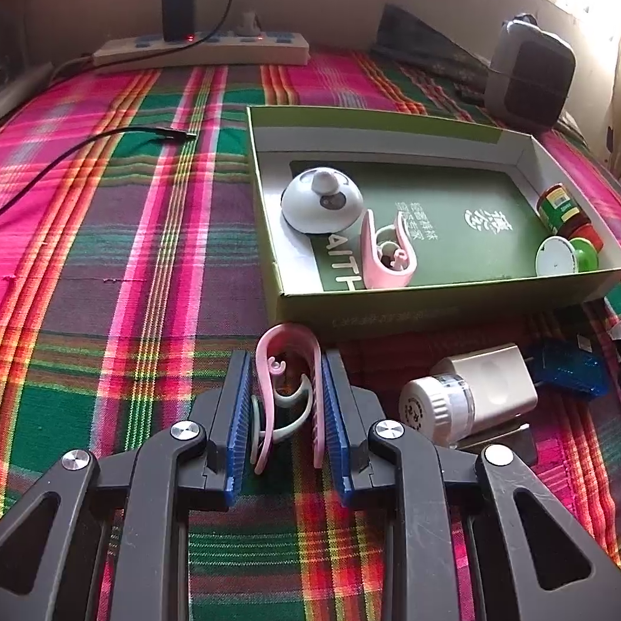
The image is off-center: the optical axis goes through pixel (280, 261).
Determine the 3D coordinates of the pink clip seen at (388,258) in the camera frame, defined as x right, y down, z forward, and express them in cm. [5.0, -0.4, 16.6]
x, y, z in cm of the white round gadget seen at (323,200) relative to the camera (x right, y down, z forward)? [2.1, -3.4, 18.0]
